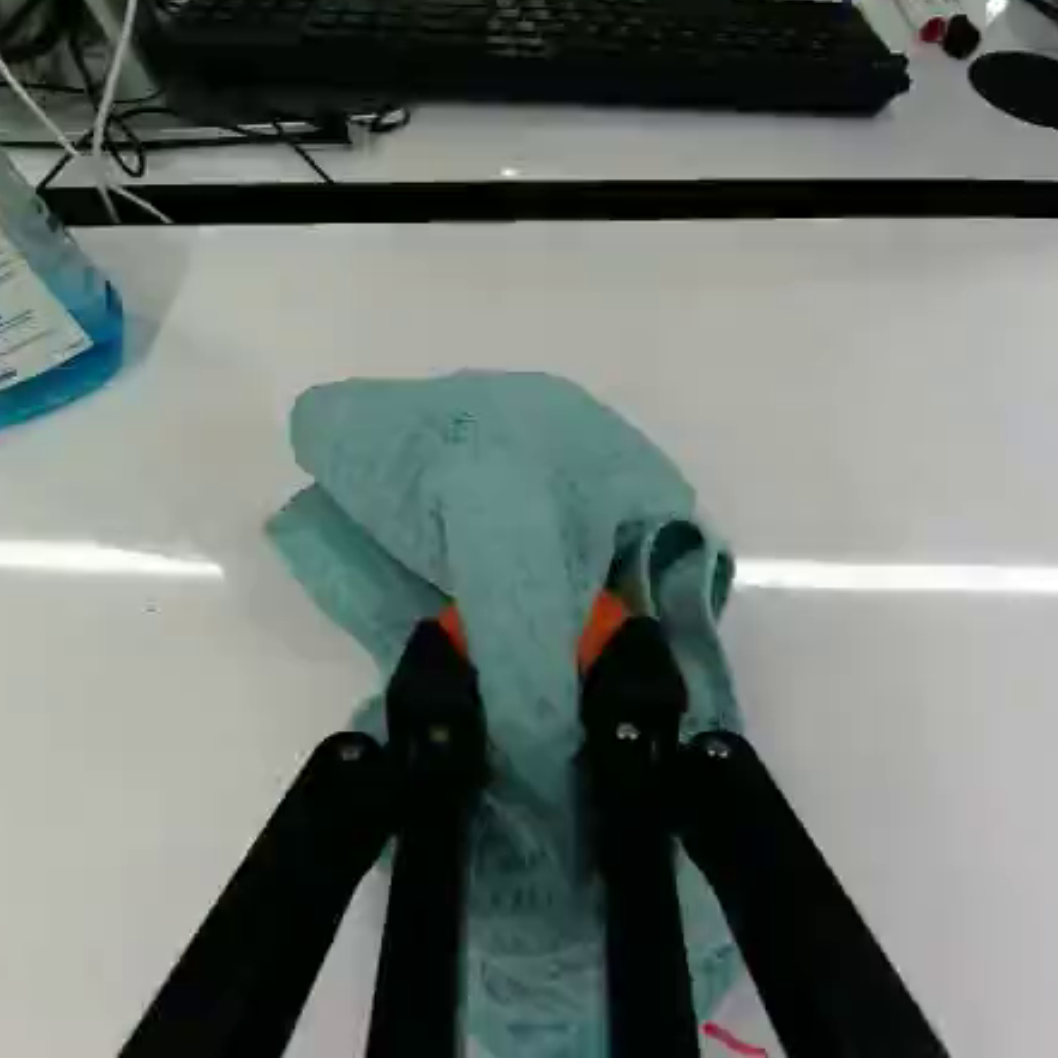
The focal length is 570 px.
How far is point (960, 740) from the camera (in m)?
0.195
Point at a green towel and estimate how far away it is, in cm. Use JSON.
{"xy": [502, 495], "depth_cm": 12.7}
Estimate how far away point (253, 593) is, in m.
0.220
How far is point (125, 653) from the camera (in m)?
0.209
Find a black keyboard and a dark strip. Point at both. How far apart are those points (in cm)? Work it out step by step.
Black keyboard: pixel (375, 37), depth ≈ 32.9 cm
Dark strip: pixel (908, 195), depth ≈ 32.5 cm
Gap across the image ≈ 32.0 cm
Depth gap = 32.9 − 32.5 = 0.4 cm
Distance = √(gap across the image² + depth gap²) = √(32.0² + 0.4²) = 32.0 cm
